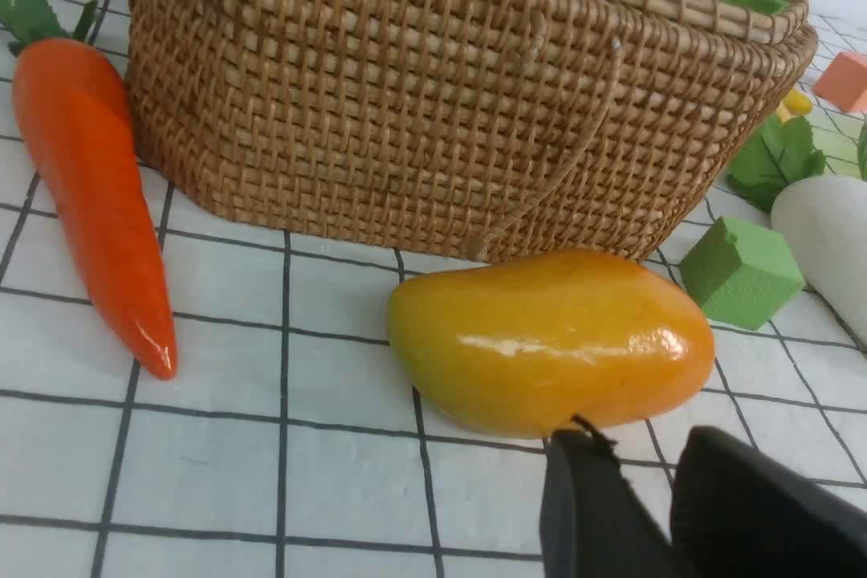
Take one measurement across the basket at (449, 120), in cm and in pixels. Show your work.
Actual size ~ 24.5 cm
Opposite edges: (136, 131), (751, 131)
Size in the image = 751 - 136 = 615 px
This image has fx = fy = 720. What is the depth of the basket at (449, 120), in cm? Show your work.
Distance from the camera = focal length * actual size / size in the image = 720 * 24.5 / 615 = 28.7 cm
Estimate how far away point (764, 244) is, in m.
0.341
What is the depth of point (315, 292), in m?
0.293
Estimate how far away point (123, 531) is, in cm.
20.4
